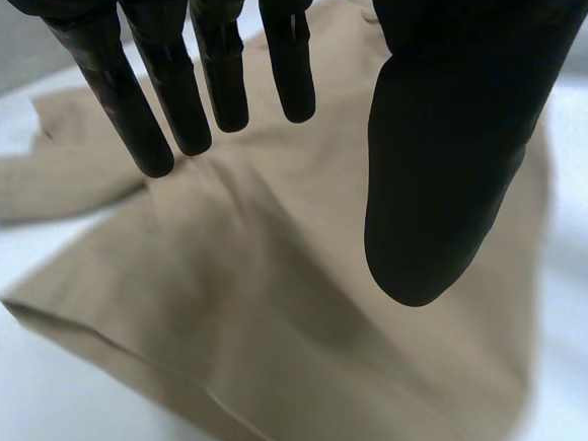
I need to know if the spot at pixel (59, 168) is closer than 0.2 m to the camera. no
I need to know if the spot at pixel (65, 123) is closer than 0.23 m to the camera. no
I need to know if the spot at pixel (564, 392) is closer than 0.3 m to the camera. yes
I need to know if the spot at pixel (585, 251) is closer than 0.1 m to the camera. no
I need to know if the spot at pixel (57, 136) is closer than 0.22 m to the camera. no
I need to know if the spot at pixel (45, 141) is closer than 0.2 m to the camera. no
